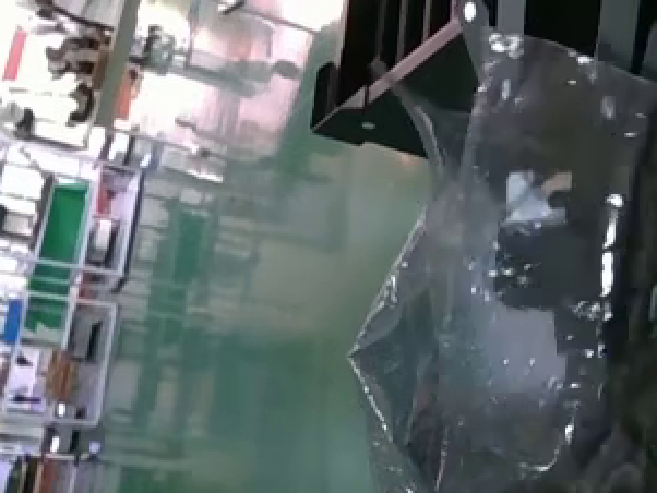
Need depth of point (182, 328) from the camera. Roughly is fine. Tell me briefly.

Along the camera's viewing axis, point (182, 328) is 519cm out.

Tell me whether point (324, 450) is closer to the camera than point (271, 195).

Yes.

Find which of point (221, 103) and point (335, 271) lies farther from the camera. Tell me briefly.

Between point (221, 103) and point (335, 271), the object deeper in the scene is point (221, 103).

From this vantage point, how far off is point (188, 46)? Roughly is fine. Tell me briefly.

The range from the camera to point (188, 46) is 659cm.

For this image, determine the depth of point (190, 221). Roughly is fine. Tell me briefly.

The distance between the lens and point (190, 221) is 556cm.

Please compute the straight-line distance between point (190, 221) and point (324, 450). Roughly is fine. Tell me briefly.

Point (190, 221) and point (324, 450) sit about 280cm from each other.

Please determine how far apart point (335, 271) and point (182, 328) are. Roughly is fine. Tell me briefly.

The direct distance between point (335, 271) and point (182, 328) works out to 214cm.

